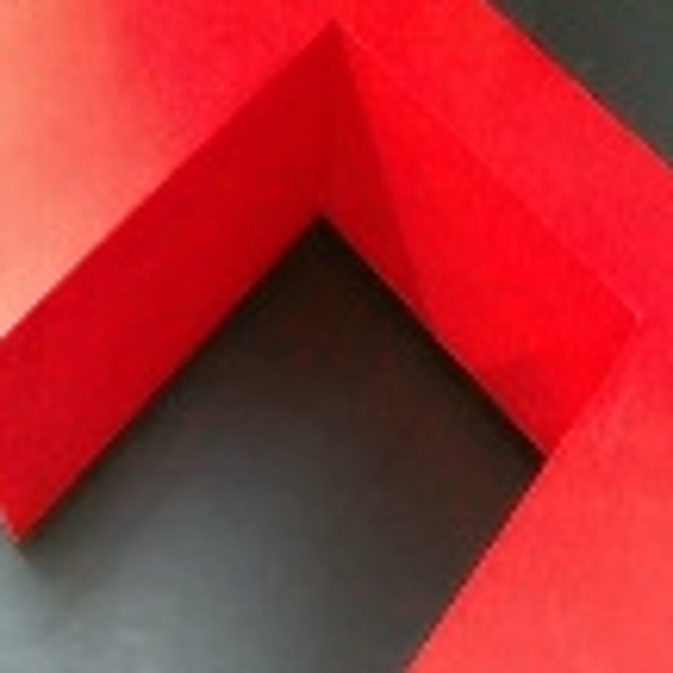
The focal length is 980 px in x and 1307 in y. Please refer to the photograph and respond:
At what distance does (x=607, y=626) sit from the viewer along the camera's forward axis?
0.318ft

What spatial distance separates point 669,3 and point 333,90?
6.9 cm

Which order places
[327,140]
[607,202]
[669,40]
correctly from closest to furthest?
1. [607,202]
2. [327,140]
3. [669,40]

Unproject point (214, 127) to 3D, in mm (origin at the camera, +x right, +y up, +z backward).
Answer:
(-15, 19, -118)

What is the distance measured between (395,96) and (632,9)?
0.062m

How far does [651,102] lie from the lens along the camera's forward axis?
156 millimetres

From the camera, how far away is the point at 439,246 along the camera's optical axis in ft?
0.432

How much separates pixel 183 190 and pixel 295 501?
1.33 inches

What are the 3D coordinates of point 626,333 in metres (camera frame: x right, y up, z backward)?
(0.033, 0.000, -0.113)

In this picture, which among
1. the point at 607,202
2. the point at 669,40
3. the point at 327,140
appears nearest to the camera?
the point at 607,202

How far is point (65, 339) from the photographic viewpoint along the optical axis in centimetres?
11.6

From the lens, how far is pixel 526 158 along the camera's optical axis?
0.118 meters

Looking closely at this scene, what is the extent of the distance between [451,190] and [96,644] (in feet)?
0.197

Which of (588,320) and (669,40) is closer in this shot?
(588,320)

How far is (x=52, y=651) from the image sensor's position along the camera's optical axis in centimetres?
12.0

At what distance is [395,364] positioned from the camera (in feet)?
0.447

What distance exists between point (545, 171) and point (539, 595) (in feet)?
0.128

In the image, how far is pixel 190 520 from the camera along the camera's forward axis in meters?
0.127

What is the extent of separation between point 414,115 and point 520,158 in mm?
14

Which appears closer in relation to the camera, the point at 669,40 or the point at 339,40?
the point at 339,40

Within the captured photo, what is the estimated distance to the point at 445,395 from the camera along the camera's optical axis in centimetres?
13.5

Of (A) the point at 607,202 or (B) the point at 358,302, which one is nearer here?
(A) the point at 607,202

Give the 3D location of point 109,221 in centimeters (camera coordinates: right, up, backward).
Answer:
(-2.6, 1.0, -11.2)
